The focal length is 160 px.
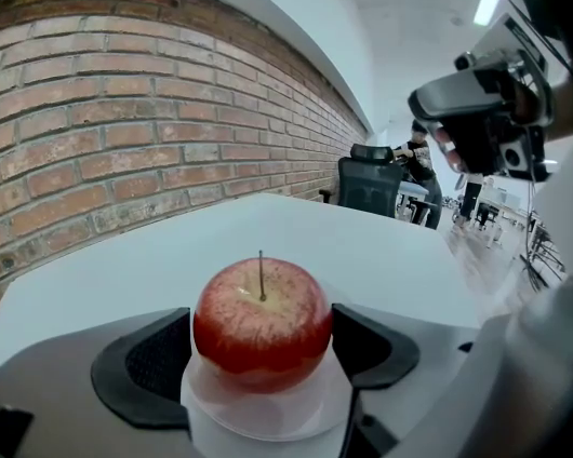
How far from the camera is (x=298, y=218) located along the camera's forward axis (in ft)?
1.217

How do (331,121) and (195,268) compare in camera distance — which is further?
(331,121)

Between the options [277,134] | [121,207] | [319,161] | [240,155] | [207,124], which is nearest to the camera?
[121,207]

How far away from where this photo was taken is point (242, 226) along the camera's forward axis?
321 millimetres

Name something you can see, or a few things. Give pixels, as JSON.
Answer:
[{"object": "small white plate", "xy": [269, 422]}]

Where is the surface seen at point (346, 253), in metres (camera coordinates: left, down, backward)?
(-0.092, 0.037, -0.244)

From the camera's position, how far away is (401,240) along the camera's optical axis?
29.0cm

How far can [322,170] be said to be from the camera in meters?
1.094

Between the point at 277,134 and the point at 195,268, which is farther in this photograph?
the point at 277,134

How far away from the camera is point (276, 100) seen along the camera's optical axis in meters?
0.555

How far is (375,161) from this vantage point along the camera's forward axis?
1157 mm

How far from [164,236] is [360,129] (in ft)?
8.118

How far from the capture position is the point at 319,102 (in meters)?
0.846

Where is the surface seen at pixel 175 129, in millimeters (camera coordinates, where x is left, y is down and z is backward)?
(255, -241, -300)

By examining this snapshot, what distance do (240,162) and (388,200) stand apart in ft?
3.594

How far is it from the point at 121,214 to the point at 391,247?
531mm

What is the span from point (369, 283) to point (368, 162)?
4.171 ft

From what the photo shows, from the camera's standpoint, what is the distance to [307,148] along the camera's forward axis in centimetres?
84.9
